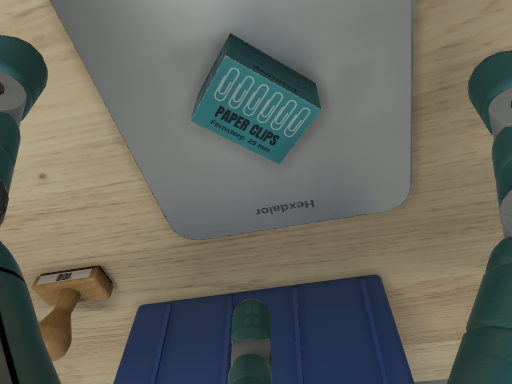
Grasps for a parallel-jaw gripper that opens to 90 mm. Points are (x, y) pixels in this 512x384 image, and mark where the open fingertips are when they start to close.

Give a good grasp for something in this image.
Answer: [[178, 52], [324, 130]]

